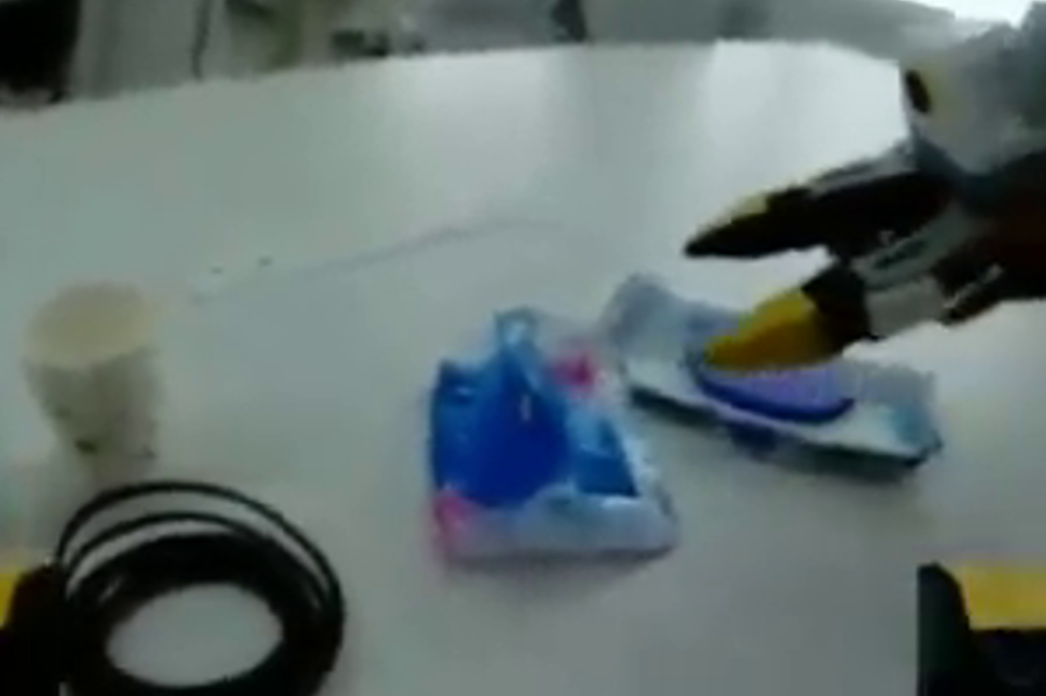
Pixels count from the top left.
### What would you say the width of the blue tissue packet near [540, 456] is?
Roughly 10.2 cm

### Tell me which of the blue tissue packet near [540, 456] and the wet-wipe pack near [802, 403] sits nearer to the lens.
The blue tissue packet

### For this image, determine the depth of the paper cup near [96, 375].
Roughly 26.5 cm

